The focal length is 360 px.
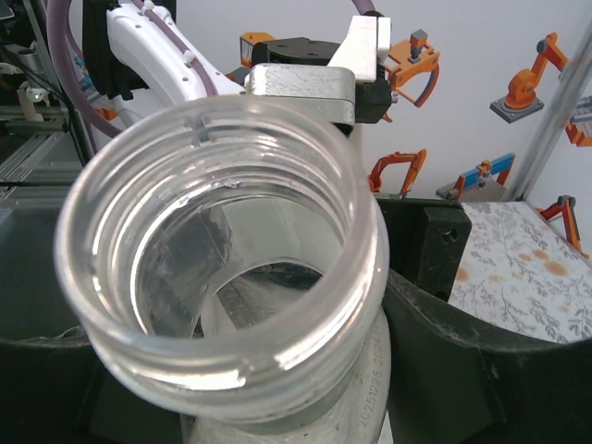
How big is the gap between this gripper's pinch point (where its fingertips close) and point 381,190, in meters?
0.802

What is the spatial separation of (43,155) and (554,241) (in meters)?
1.248

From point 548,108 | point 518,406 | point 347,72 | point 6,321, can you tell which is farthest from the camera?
point 548,108

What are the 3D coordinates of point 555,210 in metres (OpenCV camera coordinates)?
(0.603, -0.024, 0.844)

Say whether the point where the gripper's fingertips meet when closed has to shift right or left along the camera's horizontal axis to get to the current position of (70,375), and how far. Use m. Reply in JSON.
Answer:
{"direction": "left", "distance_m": 0.032}

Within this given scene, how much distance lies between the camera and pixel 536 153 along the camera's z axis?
86.7 cm

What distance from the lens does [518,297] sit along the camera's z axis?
642 mm

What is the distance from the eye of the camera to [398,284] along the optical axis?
0.373ft

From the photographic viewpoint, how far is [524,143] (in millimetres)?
865

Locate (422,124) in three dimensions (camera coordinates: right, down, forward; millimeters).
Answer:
(279, -215, 812)

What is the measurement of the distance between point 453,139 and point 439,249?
76.1 centimetres

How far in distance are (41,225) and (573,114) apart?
1.156m

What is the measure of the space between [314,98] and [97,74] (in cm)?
39.4

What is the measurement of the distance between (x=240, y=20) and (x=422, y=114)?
422 mm

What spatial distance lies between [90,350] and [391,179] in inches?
35.00

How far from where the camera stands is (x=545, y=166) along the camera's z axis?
0.869 m

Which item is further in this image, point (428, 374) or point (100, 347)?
point (428, 374)

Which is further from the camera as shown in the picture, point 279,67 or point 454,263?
point 454,263

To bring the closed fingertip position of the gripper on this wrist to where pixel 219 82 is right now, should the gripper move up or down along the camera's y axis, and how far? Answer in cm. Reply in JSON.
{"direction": "up", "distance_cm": 14.6}

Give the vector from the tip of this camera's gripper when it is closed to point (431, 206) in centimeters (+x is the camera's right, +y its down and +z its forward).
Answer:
(6.5, -2.6, 2.2)

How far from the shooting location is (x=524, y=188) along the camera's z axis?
923 millimetres

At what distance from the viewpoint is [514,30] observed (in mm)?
699

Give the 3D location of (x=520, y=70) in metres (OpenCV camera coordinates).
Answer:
(0.464, -0.312, 0.751)

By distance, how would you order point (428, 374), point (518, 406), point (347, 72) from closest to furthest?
point (518, 406), point (428, 374), point (347, 72)

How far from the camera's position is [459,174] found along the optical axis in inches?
35.66

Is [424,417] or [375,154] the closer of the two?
[424,417]

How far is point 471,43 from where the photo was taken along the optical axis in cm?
70.8
